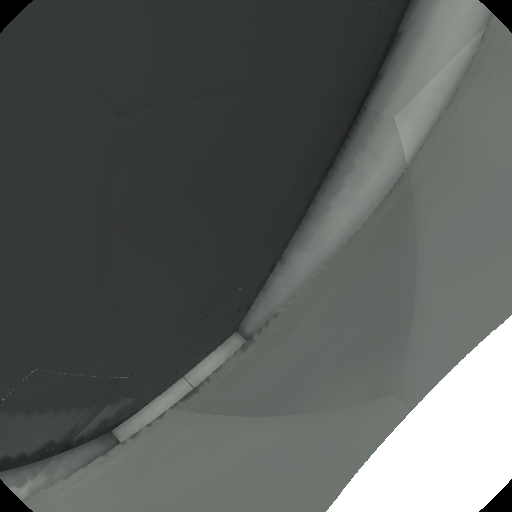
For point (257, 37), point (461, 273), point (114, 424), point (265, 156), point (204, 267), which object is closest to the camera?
point (461, 273)

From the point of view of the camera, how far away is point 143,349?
29.7 centimetres

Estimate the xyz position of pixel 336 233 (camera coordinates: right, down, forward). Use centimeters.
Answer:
(18.6, -5.2, 44.6)

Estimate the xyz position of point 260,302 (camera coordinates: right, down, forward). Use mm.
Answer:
(21, 218, 941)

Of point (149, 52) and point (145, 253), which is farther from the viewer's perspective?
point (145, 253)

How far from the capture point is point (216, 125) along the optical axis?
0.375ft

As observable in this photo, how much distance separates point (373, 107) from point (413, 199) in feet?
1.002

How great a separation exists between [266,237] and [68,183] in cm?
33.2

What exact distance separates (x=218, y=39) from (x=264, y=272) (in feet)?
1.912

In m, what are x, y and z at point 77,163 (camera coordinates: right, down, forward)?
(-0.084, -0.044, 0.063)

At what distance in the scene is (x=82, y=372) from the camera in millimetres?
174

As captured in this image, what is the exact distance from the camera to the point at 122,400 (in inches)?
17.52

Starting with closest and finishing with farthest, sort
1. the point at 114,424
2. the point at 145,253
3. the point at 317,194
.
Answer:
the point at 145,253
the point at 317,194
the point at 114,424

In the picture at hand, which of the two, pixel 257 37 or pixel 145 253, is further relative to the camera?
pixel 145 253

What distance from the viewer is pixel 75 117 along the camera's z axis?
4.7 centimetres

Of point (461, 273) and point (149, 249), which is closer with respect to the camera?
point (461, 273)

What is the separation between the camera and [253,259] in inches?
16.51

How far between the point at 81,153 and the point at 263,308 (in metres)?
0.949

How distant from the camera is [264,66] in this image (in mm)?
95

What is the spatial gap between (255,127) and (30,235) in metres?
0.170

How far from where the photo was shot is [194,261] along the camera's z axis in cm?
23.1

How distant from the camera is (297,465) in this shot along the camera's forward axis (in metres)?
0.013

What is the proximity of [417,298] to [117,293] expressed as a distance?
0.200 metres
